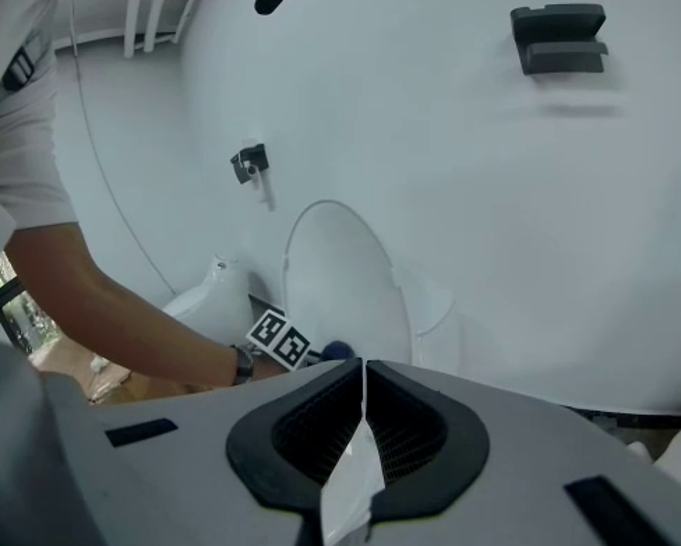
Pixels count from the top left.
farther of pixel (215, 326) and the lid at (343, 282) ... pixel (215, 326)
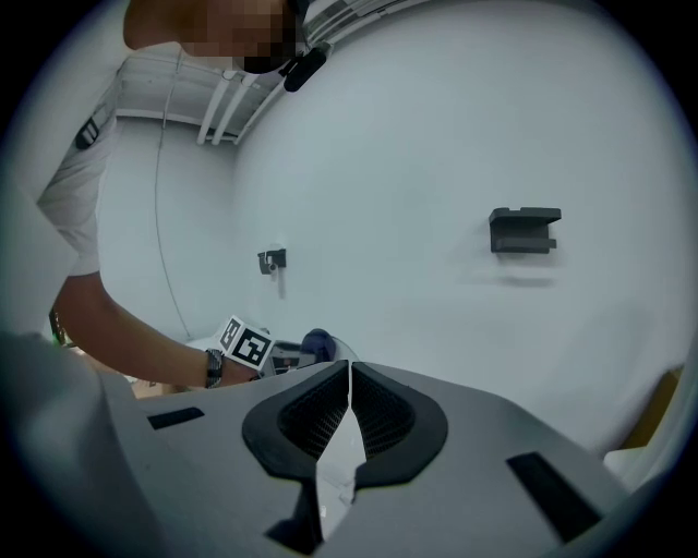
farther of pixel (365, 205) and pixel (471, 240) ... pixel (365, 205)
